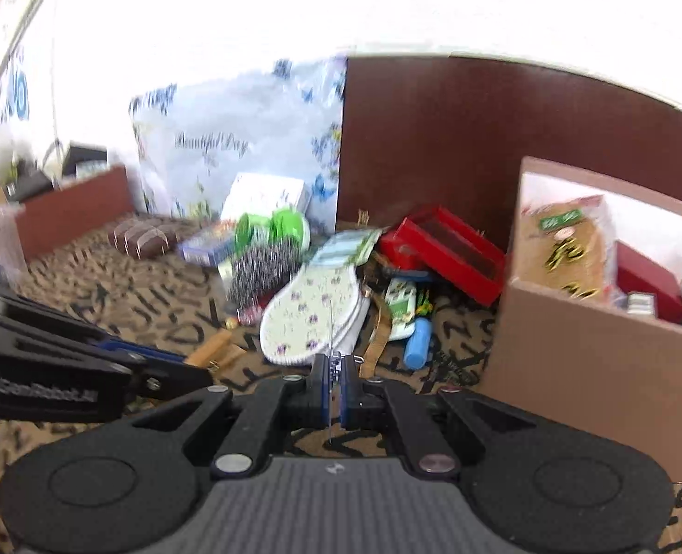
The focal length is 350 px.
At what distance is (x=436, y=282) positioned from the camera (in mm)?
302

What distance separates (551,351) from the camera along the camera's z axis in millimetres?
128

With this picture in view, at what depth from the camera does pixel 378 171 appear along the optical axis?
0.414m

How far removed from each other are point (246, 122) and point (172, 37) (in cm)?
27.0

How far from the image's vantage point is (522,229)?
28.0 centimetres

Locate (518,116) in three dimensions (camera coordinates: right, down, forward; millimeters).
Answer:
(192, -174, 308)

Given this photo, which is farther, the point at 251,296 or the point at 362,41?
the point at 362,41

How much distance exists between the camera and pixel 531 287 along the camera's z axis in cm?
12.3

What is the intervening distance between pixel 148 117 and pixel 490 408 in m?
0.711

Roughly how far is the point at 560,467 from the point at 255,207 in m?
0.455

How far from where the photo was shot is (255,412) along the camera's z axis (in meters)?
0.074

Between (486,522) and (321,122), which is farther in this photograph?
(321,122)

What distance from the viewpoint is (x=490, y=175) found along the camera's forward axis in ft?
1.159

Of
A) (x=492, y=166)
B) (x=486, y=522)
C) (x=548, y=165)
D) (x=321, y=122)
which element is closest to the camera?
(x=486, y=522)

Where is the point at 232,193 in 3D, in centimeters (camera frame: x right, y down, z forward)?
(-15.9, -12.2, 47.7)

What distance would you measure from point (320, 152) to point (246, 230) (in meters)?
0.155

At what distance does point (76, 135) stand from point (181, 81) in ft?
1.730

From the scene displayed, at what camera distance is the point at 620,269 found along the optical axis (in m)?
0.213

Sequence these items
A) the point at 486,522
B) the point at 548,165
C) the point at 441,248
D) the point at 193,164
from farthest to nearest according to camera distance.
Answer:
the point at 193,164 > the point at 548,165 > the point at 441,248 > the point at 486,522

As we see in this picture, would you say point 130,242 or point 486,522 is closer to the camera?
point 486,522

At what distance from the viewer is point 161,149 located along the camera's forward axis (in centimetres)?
56.7

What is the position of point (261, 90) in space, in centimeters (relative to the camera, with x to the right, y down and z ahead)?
(-11.1, -26.3, 42.6)

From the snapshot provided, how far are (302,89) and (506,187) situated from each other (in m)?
0.282
